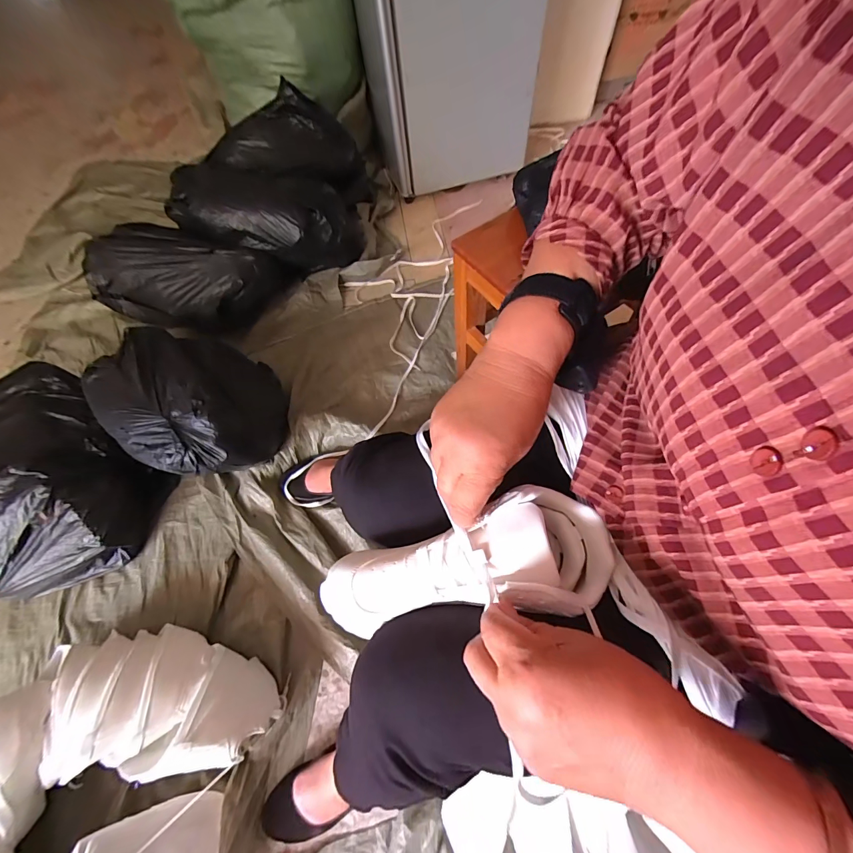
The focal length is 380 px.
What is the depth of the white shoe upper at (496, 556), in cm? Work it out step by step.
Edges: (320, 586), (612, 552)
True span: about 25.2 cm
Span in pixels = sqrt((612 - 320)^2 + (586 - 552)^2) = 294 px
Depth = focal length * true span / span in pixels = 380 * 25.2 / 294 = 32.6 cm
